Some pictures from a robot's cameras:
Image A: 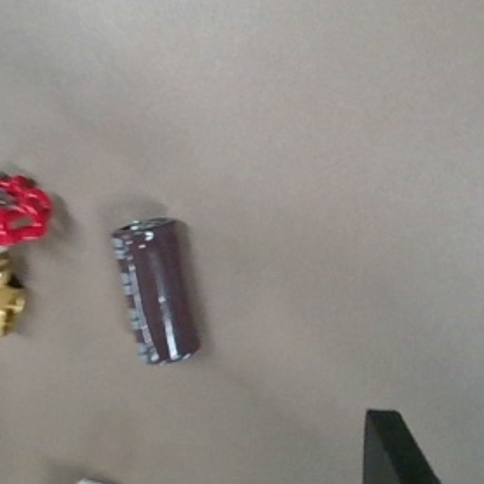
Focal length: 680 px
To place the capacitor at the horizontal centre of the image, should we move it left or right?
Right.
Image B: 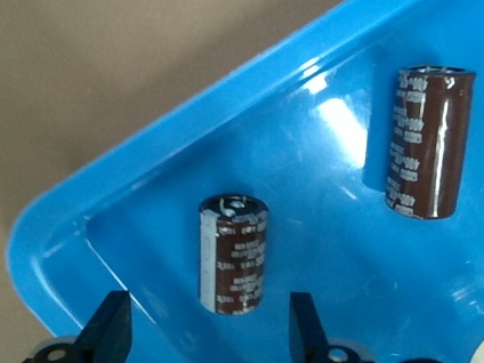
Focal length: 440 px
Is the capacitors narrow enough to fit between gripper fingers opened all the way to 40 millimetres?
Yes.
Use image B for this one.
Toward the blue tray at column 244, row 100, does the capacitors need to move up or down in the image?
Up.
